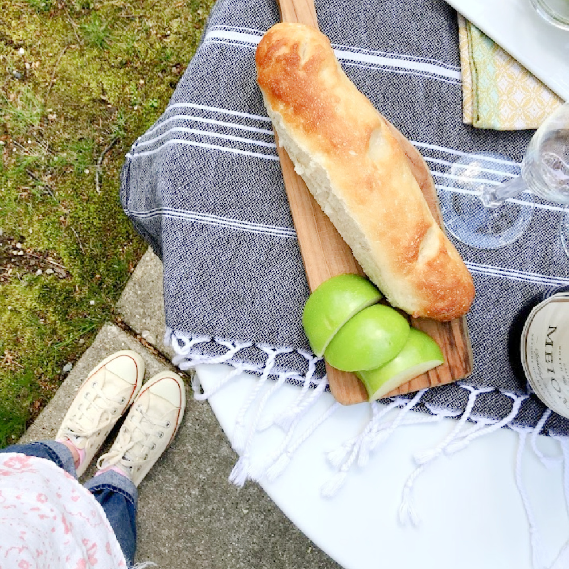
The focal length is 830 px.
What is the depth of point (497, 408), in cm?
89.5
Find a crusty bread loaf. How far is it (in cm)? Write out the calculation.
Position in the image: (358, 175)
Opposite edges: (269, 29), (449, 318)
Span in the image = sqrt((449 - 269)^2 + (318 - 29)^2) = 340 px
Real span: about 34.2 cm
Distance from the camera = focal length * real span / span in the image = 830 * 34.2 / 340 = 83.5 cm
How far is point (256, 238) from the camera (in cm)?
89.1
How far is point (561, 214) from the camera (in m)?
0.918
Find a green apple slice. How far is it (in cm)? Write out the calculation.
Position in the image: (403, 365)
Opposite edges: (366, 389), (436, 342)
Span in the image = sqrt((436 - 366)^2 + (389 - 342)^2) = 84 px
Real span: about 8.6 cm
Distance from the camera = focal length * real span / span in the image = 830 * 8.6 / 84 = 85.0 cm
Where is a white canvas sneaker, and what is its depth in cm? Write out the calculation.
Position in the image: (102, 402)
Opposite edges: (77, 475), (133, 352)
Span in the image = sqrt((133 - 77)^2 + (475 - 352)^2) = 135 px
Real span: about 19.9 cm
Distance from the camera = focal length * real span / span in the image = 830 * 19.9 / 135 = 122.3 cm
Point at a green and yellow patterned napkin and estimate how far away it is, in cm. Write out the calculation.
Position in the image: (499, 85)
Opposite edges: (458, 15), (535, 127)
Span in the image = sqrt((535 - 458)^2 + (127 - 15)^2) = 136 px
Real span: about 14.9 cm
Distance from the camera = focal length * real span / span in the image = 830 * 14.9 / 136 = 90.9 cm
